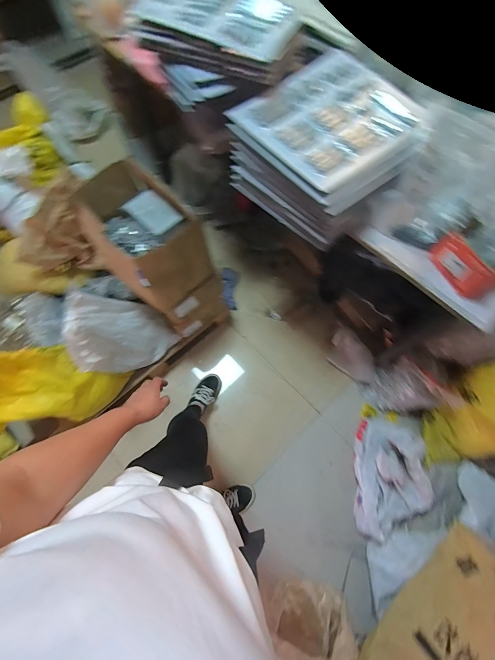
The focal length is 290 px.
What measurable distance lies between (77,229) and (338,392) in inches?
53.70

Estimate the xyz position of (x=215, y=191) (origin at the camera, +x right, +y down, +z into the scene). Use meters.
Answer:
(-0.197, -0.865, 1.812)

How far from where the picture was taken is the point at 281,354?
1534mm

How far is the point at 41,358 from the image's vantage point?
104.9cm

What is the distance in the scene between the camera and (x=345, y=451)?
1357 millimetres

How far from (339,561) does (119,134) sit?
9.441 ft

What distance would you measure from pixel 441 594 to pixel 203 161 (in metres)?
2.222

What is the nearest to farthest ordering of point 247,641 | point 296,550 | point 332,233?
point 247,641 → point 332,233 → point 296,550

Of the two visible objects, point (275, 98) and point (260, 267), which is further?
point (260, 267)

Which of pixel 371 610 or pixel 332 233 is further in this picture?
pixel 371 610

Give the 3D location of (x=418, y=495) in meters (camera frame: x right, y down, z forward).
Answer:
(0.699, 0.677, 1.184)

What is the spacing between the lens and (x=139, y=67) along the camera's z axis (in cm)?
105.1

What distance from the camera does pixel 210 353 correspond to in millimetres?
1538

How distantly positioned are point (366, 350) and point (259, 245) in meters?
0.863

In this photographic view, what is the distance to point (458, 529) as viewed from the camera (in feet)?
3.572

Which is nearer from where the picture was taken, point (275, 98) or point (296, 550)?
point (275, 98)

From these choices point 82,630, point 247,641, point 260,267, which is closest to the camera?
point 82,630

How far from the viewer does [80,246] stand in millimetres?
1236

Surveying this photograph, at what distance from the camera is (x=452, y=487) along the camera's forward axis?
4.100 ft

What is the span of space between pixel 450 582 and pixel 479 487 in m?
0.400

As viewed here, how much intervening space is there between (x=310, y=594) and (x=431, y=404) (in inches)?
35.79

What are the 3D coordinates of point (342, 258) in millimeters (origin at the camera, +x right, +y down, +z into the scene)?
(460, -349, 1408)

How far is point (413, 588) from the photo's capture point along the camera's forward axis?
1069mm
